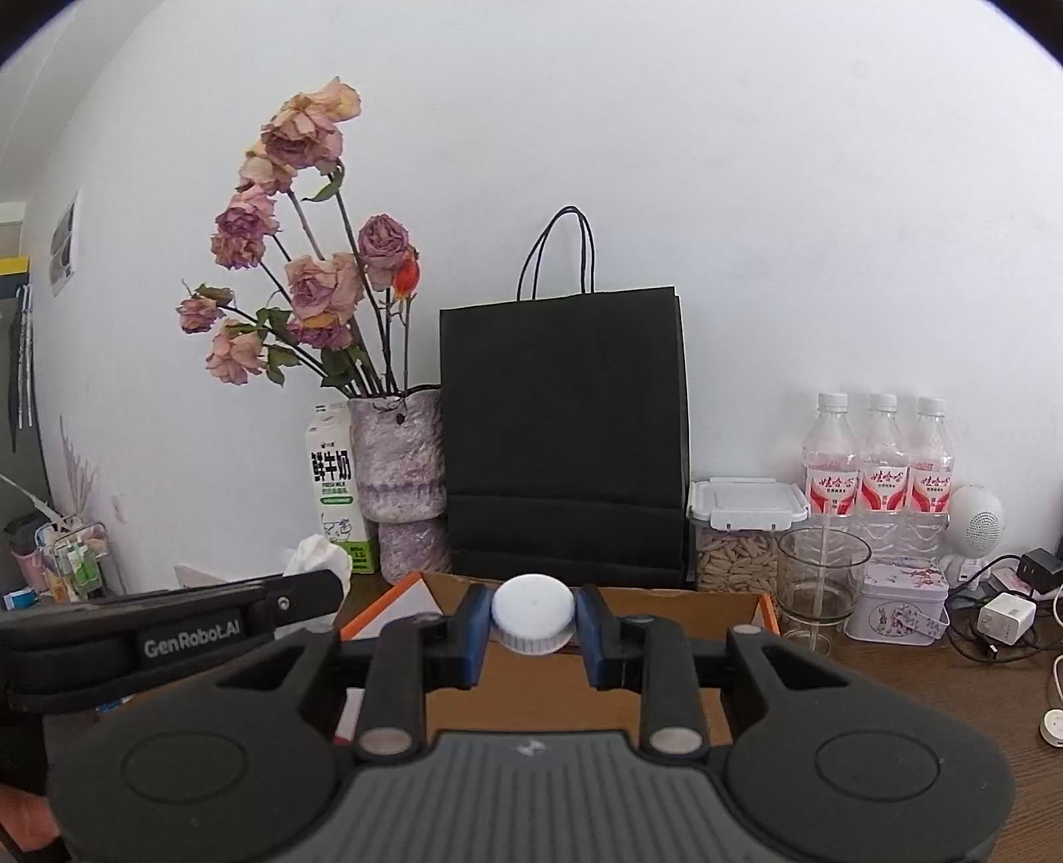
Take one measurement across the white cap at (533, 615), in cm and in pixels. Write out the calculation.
Physical span ≈ 2.2 cm
Edge pixels: (533, 573), (533, 655)
Span in pixels = 655 - 573 = 82 px
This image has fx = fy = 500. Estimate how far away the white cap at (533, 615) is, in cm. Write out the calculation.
Distance = focal length · physical span / span in pixels = 500 · 2.2 / 82 = 13.4 cm
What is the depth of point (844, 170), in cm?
38.2
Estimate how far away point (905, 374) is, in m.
0.420
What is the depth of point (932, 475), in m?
0.390
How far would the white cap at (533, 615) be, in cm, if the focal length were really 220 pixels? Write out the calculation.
Distance = focal length · physical span / span in pixels = 220 · 2.2 / 82 = 5.9 cm
